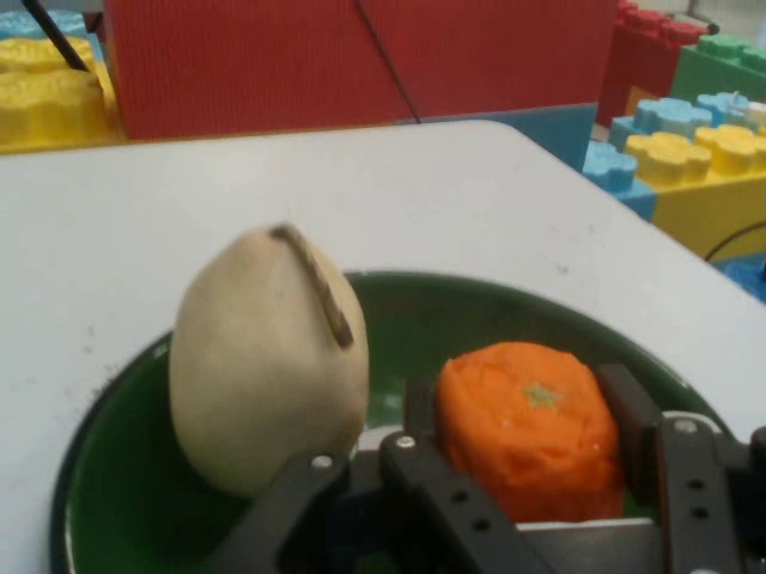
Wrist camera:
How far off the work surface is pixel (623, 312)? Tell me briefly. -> It's 0 millimetres up.
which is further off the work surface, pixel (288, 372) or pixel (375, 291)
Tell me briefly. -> It's pixel (288, 372).
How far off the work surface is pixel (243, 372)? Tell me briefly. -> Its height is 65 millimetres.
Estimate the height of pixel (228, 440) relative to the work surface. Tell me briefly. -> It's 43 millimetres up.
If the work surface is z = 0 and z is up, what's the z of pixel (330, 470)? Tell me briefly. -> It's 103 millimetres up.
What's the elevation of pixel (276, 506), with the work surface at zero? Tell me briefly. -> It's 105 millimetres up.
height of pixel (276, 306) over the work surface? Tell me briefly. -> It's 80 millimetres up.
